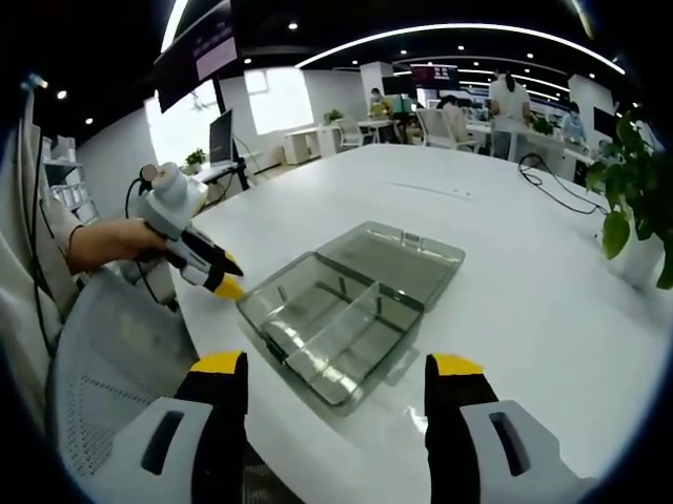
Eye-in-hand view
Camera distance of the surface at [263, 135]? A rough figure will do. About 416 centimetres.
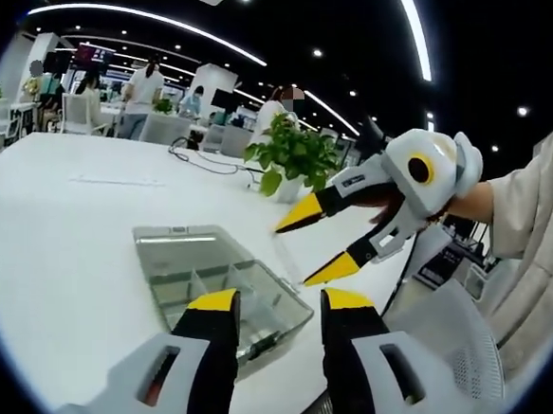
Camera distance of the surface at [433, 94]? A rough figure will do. About 236 centimetres.
